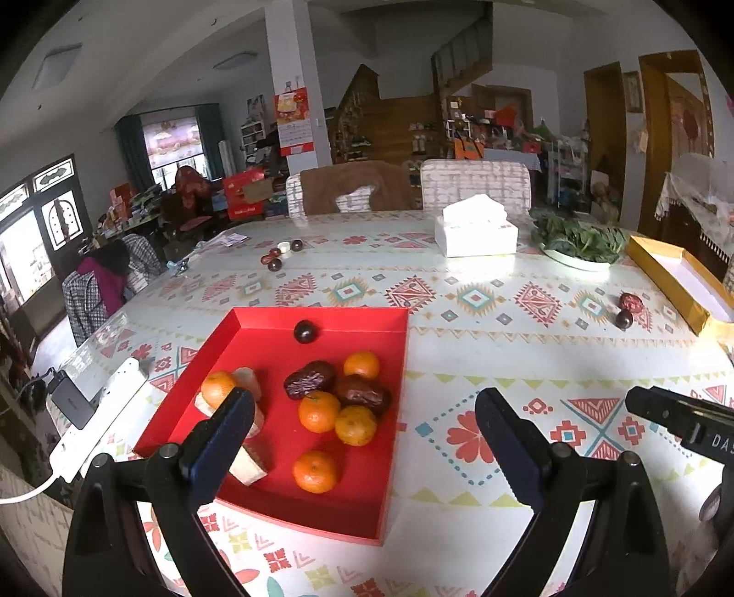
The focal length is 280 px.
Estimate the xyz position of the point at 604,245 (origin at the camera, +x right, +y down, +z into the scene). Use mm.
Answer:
(414, -111, 348)

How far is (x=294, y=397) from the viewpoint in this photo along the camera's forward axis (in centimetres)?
24.2

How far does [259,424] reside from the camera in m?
0.22

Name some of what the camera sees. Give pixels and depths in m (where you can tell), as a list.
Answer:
- white power strip (98, 411)
- red tray (256, 500): 0.170 m
- tissue box (477, 230): 0.431 m
- dark round fruit (304, 331): 0.310 m

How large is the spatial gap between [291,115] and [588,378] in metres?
2.78

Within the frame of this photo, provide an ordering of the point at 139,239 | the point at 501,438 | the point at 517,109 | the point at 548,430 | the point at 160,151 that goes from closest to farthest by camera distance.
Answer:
the point at 501,438 → the point at 548,430 → the point at 139,239 → the point at 517,109 → the point at 160,151

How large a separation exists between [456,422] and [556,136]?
4193mm

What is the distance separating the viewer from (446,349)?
11.43 inches

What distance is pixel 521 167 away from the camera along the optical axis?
78.9 cm

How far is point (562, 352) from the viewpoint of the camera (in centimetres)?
25.4

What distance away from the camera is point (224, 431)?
0.255 ft

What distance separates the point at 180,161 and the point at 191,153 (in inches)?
14.97

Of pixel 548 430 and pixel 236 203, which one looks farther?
pixel 236 203

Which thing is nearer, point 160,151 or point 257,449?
point 257,449

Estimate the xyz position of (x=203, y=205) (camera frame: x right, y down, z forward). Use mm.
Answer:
(-2081, -1332, 3018)

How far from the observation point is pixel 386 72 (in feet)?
11.22

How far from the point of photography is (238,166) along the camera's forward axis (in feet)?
18.68

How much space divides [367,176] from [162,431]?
92.3 centimetres
